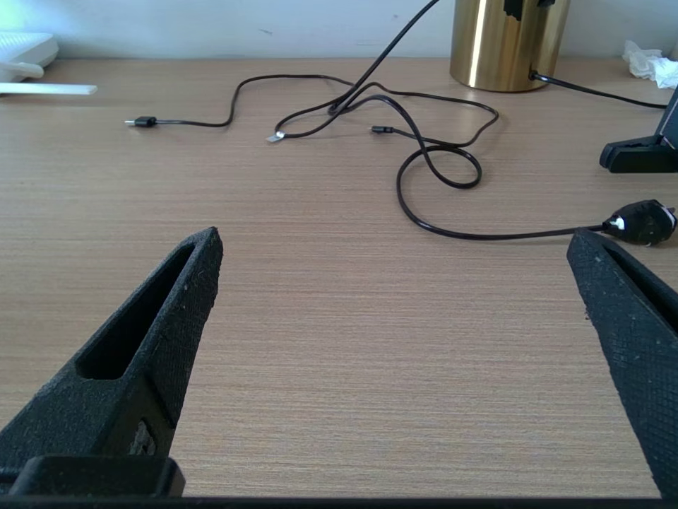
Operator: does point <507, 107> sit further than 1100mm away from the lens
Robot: No
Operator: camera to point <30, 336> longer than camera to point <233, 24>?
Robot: No
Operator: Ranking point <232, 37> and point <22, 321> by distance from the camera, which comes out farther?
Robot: Point <232, 37>
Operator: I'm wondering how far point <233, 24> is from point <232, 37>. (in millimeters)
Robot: 16mm
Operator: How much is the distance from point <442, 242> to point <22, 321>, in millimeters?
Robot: 275mm
